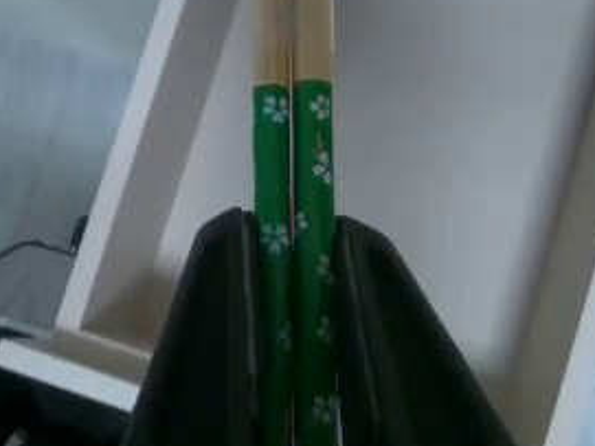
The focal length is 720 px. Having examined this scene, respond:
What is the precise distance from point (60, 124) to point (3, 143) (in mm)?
89

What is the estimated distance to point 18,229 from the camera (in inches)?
38.91

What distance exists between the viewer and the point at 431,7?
60.7cm

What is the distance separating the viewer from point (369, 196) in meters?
0.600

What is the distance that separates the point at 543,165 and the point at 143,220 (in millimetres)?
320

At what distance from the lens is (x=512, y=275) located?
0.589m

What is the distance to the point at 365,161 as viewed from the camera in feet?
1.982

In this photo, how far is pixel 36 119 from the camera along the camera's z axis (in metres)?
1.004

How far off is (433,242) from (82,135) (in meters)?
0.594

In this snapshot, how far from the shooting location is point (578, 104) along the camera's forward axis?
1.939 feet

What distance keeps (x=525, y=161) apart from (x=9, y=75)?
745mm

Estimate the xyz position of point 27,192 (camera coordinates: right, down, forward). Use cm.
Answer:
(-38.3, -4.4, 99.3)

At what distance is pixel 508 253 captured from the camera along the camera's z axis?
23.33 inches

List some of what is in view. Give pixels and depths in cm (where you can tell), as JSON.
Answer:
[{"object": "chopsticks", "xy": [288, 62]}, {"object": "open drawer", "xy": [420, 194], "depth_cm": 59.8}]

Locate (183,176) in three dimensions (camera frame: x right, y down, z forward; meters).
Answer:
(-0.100, -0.040, 0.620)
